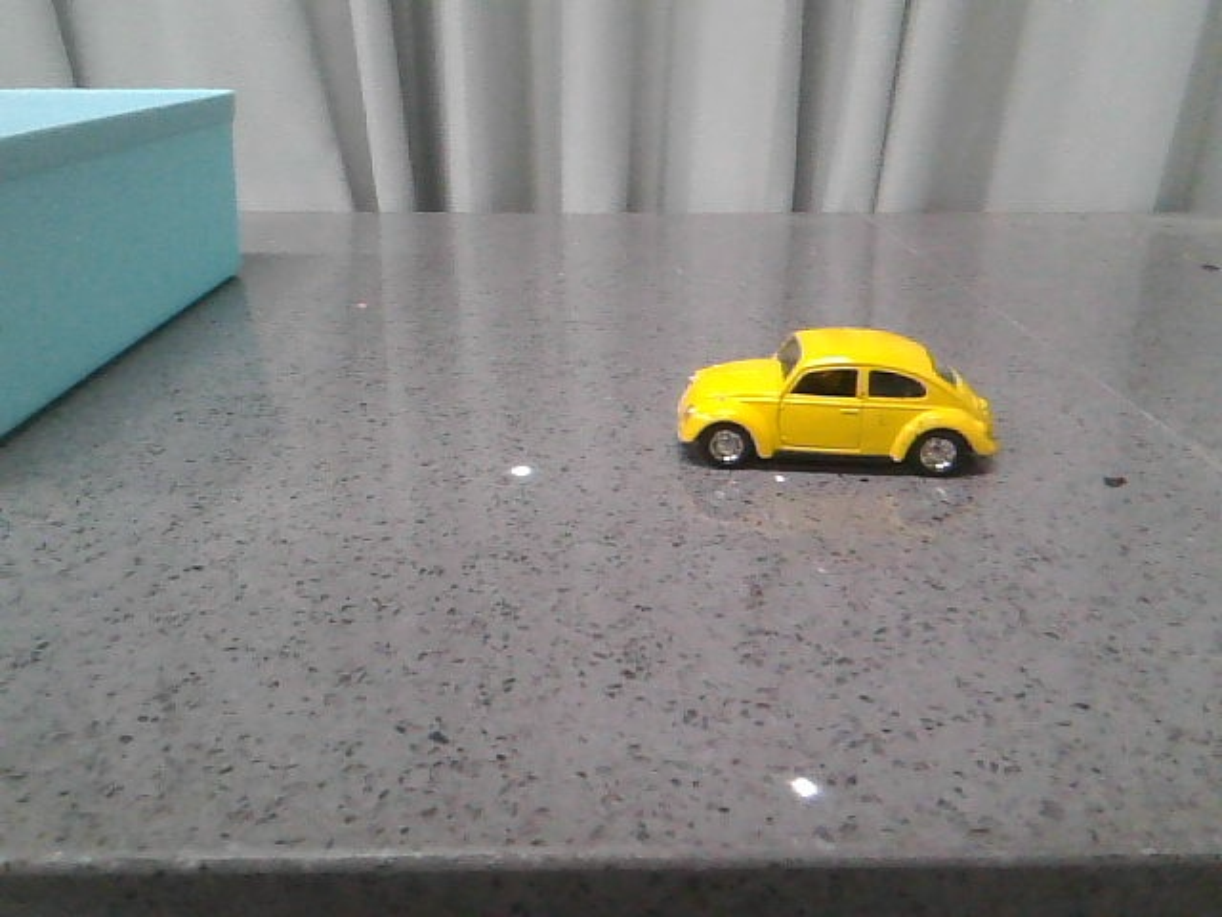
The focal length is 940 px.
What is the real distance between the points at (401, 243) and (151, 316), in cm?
34.9
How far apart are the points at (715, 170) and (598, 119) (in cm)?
10.1
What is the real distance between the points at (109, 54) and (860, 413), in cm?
70.4
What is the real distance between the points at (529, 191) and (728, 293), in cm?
20.5
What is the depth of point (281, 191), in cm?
74.5
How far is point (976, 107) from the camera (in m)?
0.760
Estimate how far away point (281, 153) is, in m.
0.730
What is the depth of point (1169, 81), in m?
0.725
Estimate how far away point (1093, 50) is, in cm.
74.7
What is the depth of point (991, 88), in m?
0.765
